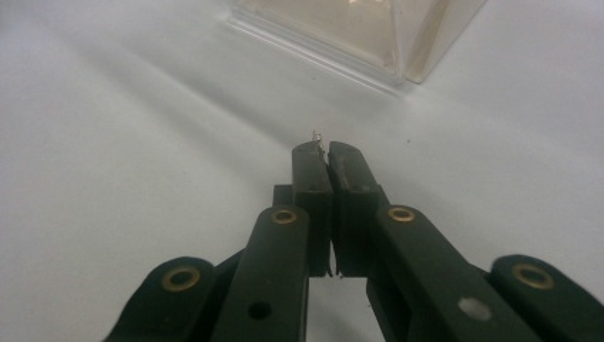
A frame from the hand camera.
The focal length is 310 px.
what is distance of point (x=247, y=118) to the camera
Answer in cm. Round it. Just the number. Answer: 16
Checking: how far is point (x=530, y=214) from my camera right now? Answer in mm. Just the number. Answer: 124
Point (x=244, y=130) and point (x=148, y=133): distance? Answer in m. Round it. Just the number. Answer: 0.05
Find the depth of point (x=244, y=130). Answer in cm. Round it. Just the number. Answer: 15
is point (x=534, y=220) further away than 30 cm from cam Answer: nope
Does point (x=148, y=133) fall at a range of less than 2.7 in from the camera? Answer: nope
